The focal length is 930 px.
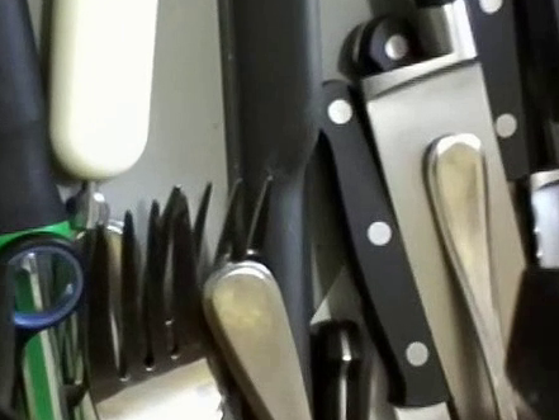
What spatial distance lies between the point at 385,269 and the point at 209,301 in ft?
0.179

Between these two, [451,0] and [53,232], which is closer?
[53,232]

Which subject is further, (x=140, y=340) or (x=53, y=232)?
(x=140, y=340)

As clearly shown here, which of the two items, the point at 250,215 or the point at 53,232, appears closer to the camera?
the point at 53,232

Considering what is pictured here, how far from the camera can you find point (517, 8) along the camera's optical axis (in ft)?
0.998

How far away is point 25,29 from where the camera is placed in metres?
0.242

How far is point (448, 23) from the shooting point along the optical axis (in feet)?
0.946

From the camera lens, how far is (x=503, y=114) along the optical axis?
1.007ft

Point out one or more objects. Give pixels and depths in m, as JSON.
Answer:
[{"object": "silver fork", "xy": [157, 404], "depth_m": 0.286}]

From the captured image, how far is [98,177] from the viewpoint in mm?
258

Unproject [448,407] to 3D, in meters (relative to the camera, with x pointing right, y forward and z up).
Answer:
(0.051, 0.312, -0.062)

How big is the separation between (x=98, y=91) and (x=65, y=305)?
5.9 cm

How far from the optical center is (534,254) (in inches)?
12.43

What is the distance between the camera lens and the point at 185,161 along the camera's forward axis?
0.944 feet

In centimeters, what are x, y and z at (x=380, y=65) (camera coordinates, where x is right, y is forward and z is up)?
(2.9, 29.2, 4.4)

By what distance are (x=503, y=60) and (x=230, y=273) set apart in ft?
0.347

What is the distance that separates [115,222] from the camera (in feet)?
0.901

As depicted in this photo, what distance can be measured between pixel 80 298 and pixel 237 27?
9.3 cm
